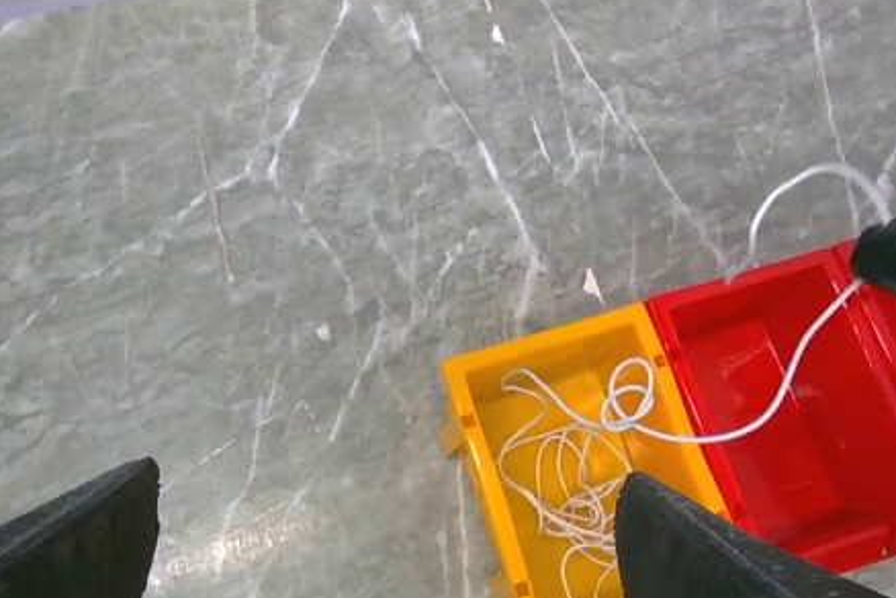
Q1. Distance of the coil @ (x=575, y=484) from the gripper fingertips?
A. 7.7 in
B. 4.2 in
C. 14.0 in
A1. C

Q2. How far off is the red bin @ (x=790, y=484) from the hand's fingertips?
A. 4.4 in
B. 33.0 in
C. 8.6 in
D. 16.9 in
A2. D

